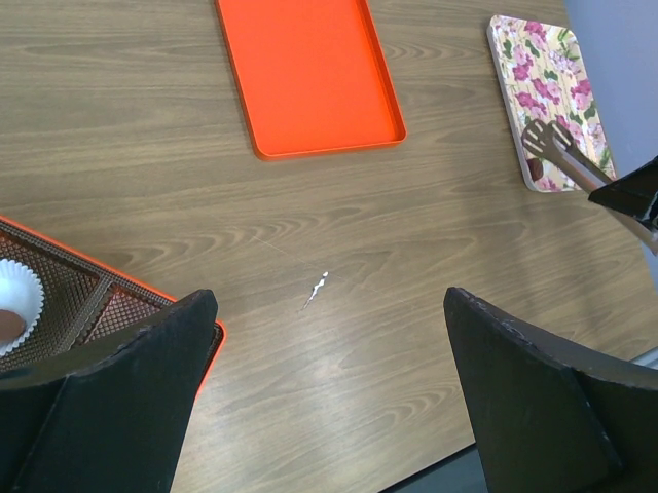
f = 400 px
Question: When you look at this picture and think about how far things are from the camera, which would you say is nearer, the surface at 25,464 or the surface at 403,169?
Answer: surface at 25,464

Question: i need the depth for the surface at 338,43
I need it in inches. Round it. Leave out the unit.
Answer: 20

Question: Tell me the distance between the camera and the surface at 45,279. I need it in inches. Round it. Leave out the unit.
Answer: 13

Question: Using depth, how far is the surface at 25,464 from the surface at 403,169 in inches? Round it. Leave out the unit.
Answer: 20

